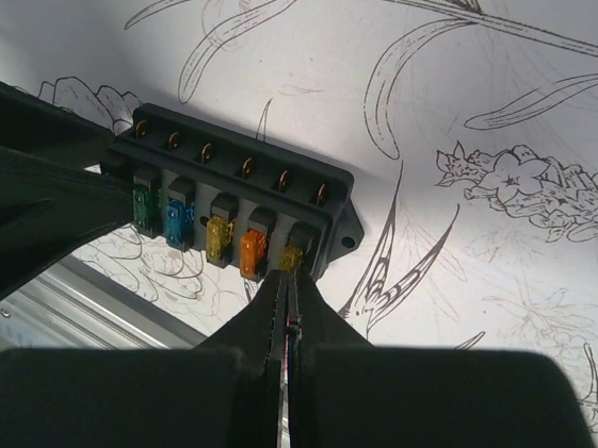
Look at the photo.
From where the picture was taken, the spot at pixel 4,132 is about 16 centimetres away.
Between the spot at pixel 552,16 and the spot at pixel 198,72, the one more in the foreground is the spot at pixel 552,16.
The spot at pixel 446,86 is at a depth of 13 centimetres.
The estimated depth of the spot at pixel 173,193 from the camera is 15 centimetres.
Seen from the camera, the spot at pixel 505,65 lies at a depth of 12 centimetres.
